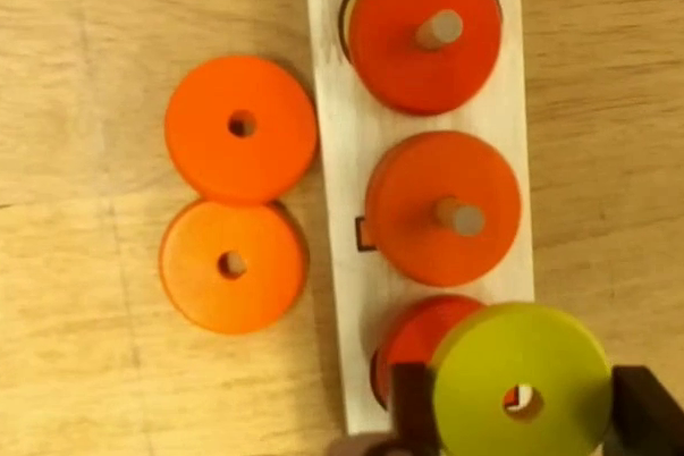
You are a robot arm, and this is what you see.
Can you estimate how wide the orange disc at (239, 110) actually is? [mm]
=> 36 mm
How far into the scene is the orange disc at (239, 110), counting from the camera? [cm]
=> 20.4 cm
